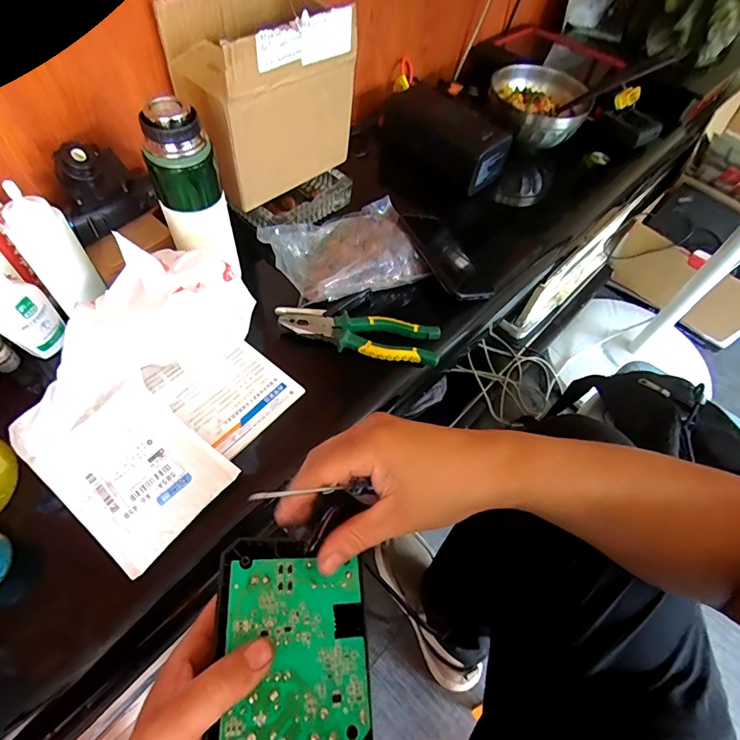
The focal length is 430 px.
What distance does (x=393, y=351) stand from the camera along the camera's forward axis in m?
0.504

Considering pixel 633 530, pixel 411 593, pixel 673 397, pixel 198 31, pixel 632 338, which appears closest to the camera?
pixel 633 530

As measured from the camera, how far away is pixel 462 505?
0.268m

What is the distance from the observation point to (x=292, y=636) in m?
0.248

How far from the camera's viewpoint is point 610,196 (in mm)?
979

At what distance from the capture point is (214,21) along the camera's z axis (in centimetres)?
50.1

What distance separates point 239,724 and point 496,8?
1.187m

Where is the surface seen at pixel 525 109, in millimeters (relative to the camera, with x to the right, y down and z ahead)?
(259, -432, 752)

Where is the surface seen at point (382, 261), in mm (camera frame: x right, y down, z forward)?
(16, -136, 553)

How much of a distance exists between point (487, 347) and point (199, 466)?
0.692 metres

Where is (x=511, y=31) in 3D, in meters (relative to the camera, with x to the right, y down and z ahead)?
(0.329, -0.783, 1.058)

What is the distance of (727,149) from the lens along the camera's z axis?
951 mm

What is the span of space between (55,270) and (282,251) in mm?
237

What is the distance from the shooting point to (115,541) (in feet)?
1.216

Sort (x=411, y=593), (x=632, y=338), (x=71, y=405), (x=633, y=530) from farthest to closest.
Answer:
(x=632, y=338) > (x=411, y=593) > (x=71, y=405) > (x=633, y=530)

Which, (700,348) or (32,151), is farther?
(700,348)

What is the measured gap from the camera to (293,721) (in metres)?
0.225

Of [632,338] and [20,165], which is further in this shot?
[632,338]

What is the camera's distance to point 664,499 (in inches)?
10.90

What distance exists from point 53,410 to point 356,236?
1.304ft

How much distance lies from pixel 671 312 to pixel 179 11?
107.6 cm

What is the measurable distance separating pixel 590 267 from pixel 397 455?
108.0 cm

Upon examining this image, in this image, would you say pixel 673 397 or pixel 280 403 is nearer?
pixel 280 403
